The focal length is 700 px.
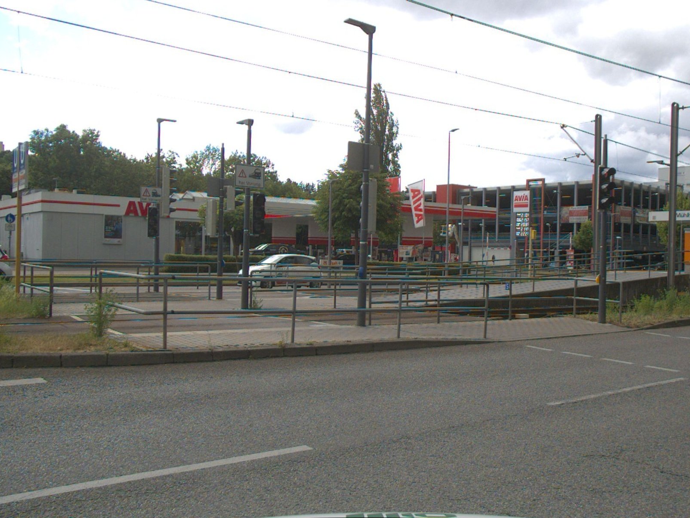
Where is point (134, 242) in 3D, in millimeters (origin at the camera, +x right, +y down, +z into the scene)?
(-14111, -1032, 47123)

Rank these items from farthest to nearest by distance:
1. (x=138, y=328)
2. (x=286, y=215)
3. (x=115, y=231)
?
(x=286, y=215) > (x=115, y=231) > (x=138, y=328)

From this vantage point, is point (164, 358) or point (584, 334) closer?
point (164, 358)

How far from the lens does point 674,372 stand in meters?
9.38

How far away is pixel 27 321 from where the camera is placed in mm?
12859

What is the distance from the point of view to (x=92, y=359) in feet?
27.2

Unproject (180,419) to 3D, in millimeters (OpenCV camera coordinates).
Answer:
(-1436, 1338, 6136)

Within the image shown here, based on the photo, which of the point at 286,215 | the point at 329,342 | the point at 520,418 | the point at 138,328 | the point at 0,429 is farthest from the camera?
the point at 286,215

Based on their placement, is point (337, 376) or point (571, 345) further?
point (571, 345)

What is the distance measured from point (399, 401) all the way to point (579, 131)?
992 inches

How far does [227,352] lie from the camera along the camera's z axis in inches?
357

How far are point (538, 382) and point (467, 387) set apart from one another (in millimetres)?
1129

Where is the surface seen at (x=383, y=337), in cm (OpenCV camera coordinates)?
(60, 119, 1103)

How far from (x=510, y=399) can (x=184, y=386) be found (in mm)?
3483

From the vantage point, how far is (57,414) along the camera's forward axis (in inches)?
248

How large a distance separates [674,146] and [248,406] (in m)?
24.8

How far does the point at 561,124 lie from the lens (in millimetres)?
30907

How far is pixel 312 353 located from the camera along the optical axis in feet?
31.8

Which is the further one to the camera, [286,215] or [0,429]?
[286,215]

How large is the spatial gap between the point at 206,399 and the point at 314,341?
3.10m

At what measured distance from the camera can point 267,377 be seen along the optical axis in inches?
318

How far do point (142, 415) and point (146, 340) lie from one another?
148 inches

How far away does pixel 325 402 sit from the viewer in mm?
6980
